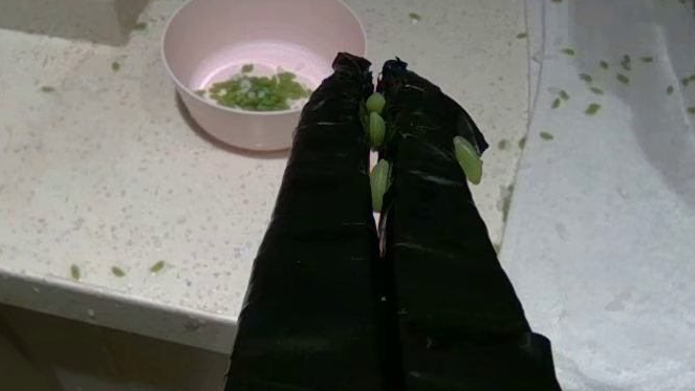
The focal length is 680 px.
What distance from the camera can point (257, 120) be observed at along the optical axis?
358 mm

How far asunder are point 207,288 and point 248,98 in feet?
0.41

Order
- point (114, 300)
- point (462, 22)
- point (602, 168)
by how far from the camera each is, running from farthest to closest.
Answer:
point (462, 22) > point (602, 168) > point (114, 300)

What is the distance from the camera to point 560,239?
0.37 metres

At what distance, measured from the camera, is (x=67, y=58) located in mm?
422

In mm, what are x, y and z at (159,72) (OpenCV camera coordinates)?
(-120, -78, 422)

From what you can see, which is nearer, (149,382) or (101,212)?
(101,212)

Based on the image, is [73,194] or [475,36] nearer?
[73,194]

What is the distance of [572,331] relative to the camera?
13.25 inches

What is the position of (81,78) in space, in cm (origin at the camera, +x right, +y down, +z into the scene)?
(-16.8, -7.4, 41.4)

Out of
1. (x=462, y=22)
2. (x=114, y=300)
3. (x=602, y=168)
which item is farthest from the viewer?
(x=462, y=22)

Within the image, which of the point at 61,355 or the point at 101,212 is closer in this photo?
the point at 101,212

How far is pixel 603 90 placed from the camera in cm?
44.1

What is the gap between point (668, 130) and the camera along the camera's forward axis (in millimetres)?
423

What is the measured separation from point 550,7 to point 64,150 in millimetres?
345

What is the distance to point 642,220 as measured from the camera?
0.38m

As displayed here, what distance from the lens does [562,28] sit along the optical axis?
1.560 feet

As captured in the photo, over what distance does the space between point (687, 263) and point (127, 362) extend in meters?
0.33

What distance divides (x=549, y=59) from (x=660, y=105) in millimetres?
73

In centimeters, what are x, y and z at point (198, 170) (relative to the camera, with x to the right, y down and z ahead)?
(-8.5, -1.4, 38.1)

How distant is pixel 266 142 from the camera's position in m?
0.38

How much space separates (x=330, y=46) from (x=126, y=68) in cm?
13.1

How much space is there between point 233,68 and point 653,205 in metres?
0.26
